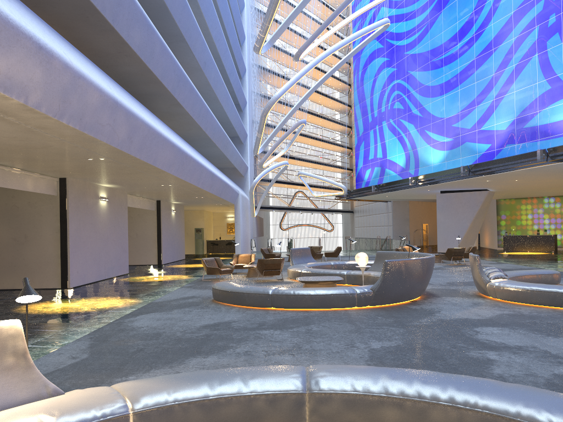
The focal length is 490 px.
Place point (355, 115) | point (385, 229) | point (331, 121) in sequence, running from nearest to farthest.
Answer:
point (355, 115), point (385, 229), point (331, 121)

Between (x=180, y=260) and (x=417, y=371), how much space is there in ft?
86.9

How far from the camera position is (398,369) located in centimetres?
415

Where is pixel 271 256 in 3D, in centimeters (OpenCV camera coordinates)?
(-54, 152, 2573)

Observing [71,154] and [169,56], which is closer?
[71,154]

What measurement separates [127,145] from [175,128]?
1336cm

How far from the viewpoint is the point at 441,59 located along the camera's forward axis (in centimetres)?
2887

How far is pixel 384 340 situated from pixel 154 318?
14.8 ft

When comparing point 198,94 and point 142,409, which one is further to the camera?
point 198,94

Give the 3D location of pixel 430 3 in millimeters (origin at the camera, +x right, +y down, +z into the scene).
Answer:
(9106, -13761, 29835)

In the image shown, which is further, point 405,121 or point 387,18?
point 405,121

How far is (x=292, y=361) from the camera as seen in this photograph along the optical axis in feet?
19.9

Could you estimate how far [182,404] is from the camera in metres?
3.68

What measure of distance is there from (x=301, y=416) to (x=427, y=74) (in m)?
30.0

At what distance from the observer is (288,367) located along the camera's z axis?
14.1 feet

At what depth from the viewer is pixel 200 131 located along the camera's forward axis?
2444cm

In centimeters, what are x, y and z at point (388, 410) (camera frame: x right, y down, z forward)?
(82, 140, 373)

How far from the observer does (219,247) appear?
38311 millimetres

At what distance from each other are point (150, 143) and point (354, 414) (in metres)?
9.78

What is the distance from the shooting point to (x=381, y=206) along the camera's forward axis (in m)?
48.3

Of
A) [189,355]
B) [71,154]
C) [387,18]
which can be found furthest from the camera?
[387,18]

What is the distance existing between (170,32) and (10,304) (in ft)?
37.7

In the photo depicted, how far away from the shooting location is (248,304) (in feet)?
33.9
